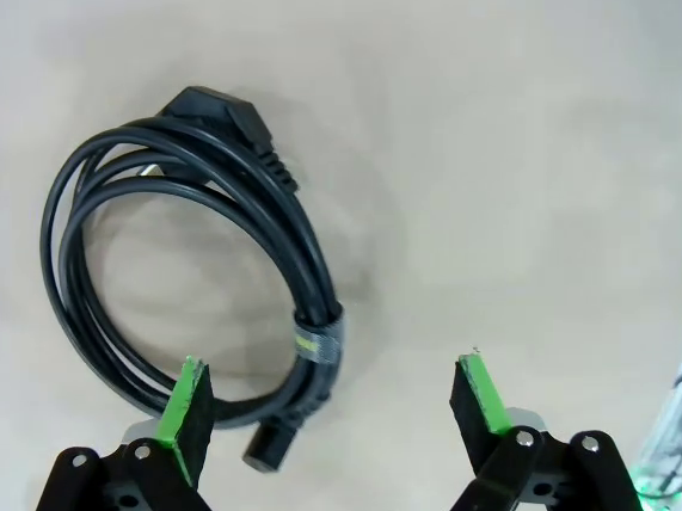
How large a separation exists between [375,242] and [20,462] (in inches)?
11.57

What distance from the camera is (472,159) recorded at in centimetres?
19.3

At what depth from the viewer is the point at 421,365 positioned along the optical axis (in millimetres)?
220

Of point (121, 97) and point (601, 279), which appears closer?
point (121, 97)

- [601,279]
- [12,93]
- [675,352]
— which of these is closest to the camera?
[12,93]

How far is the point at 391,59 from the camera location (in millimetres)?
179

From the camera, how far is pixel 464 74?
0.599 feet

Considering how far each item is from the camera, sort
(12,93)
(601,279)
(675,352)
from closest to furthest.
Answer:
1. (12,93)
2. (601,279)
3. (675,352)

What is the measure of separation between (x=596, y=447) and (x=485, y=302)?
13.0cm

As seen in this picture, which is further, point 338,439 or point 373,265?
point 338,439

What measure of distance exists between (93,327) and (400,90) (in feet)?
0.61

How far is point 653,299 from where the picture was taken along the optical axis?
223mm

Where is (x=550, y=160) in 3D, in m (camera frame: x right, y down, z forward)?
(0.104, -0.047, 0.196)

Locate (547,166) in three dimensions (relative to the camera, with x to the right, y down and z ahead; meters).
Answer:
(0.103, -0.044, 0.197)

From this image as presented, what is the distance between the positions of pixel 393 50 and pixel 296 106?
5.0 cm

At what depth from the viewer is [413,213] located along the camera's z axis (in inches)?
7.81

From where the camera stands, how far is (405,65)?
0.18m

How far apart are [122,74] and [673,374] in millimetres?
390

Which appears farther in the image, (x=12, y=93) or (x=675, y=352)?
(x=675, y=352)

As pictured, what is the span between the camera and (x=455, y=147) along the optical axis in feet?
0.63

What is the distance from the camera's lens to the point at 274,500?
24.2cm

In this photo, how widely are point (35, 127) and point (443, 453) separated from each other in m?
0.29

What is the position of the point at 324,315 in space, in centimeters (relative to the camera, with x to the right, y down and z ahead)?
(-0.6, 2.1, 15.3)
